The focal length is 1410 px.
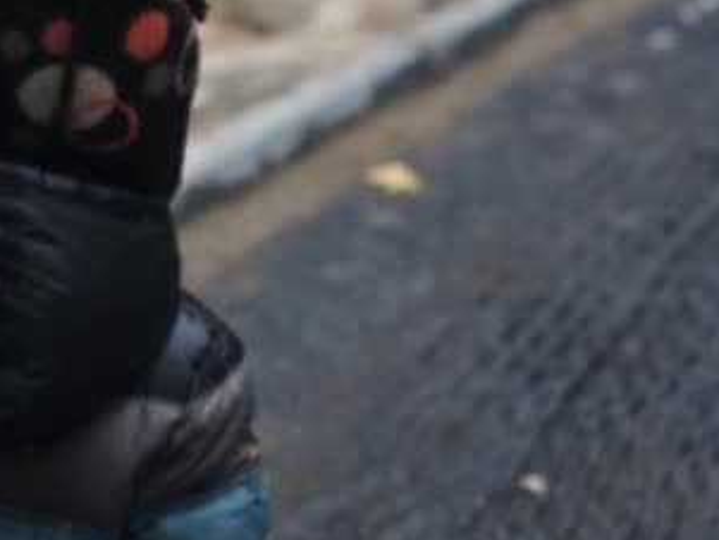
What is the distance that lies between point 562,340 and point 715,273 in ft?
2.08

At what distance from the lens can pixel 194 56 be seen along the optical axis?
1694mm

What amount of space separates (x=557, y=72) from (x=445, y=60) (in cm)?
44

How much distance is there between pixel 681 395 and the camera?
3.57 metres

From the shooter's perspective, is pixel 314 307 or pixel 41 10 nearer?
pixel 41 10

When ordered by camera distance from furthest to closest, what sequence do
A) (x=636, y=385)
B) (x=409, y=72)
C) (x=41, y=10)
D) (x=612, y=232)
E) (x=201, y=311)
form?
(x=409, y=72), (x=612, y=232), (x=636, y=385), (x=201, y=311), (x=41, y=10)

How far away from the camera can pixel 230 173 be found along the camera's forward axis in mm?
4446

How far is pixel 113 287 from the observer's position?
1.64 meters

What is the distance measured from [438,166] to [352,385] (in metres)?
1.32

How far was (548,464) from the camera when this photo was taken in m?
3.30

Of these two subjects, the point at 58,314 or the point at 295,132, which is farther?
the point at 295,132

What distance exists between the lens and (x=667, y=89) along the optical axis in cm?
538

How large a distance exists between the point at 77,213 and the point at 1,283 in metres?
0.11

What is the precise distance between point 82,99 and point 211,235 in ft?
8.80

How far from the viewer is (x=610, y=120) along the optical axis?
5107 mm

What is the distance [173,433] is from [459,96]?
367 cm

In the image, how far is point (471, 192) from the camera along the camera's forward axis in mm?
4550

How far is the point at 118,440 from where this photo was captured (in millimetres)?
1719

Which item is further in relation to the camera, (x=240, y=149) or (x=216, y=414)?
(x=240, y=149)

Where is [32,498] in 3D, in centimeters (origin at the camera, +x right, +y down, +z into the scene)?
(-40, 28, 175)

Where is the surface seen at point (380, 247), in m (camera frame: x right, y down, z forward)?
(0.06, -0.07, 4.23)

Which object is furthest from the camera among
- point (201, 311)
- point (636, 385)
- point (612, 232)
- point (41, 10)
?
point (612, 232)

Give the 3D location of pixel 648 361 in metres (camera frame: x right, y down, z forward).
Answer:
(0.76, 0.24, 3.70)
